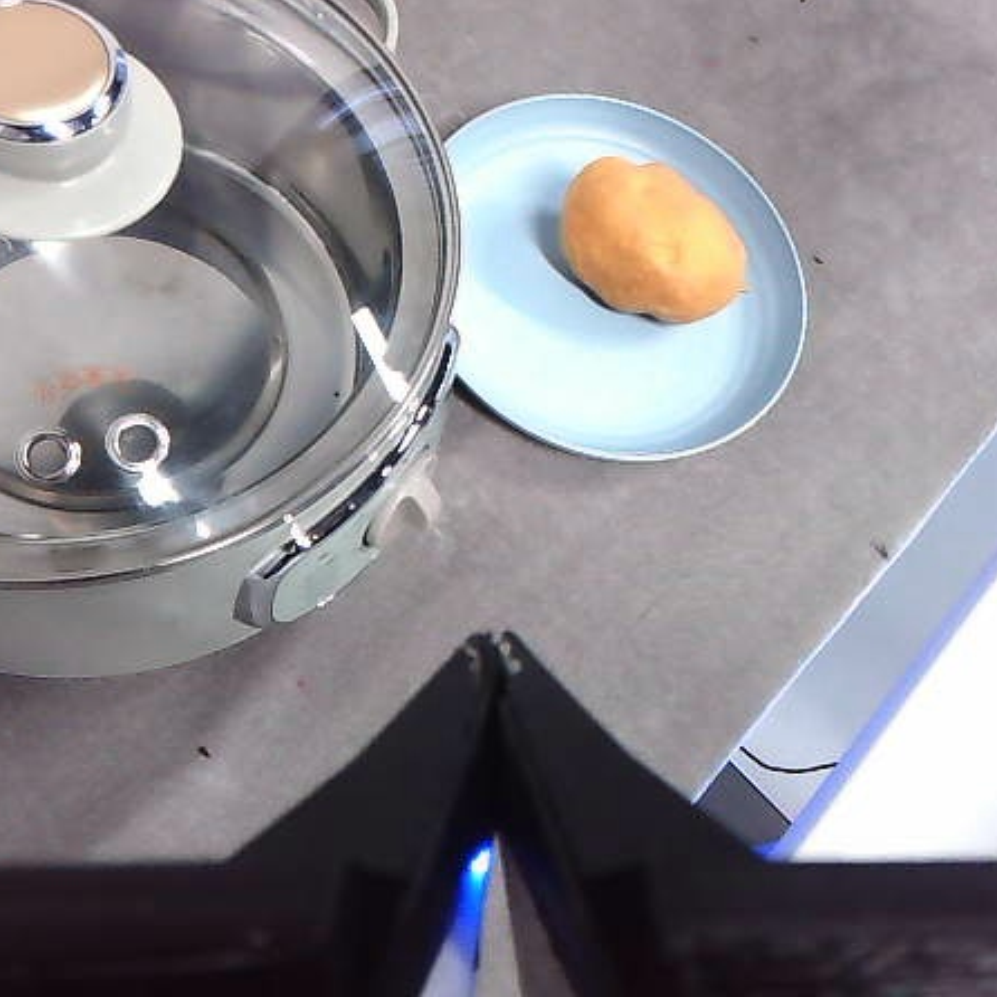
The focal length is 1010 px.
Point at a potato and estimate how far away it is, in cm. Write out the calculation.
Position in the image: (653, 238)
Endpoints: (574, 176), (722, 309)
Size in pixels = √((722 − 574)² + (309 − 176)²) = 199 px
True size ≈ 9.4 cm
Distance = focal length × true size ÷ size in pixels = 1010 × 9.4 ÷ 199 = 47.7 cm
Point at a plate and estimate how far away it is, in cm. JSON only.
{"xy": [544, 361], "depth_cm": 48.2}
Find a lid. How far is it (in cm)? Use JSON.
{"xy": [278, 173], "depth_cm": 40.9}
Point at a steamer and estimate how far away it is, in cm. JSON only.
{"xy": [99, 620], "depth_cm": 29.9}
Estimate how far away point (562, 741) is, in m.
0.099
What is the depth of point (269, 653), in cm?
41.0
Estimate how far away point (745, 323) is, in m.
0.513
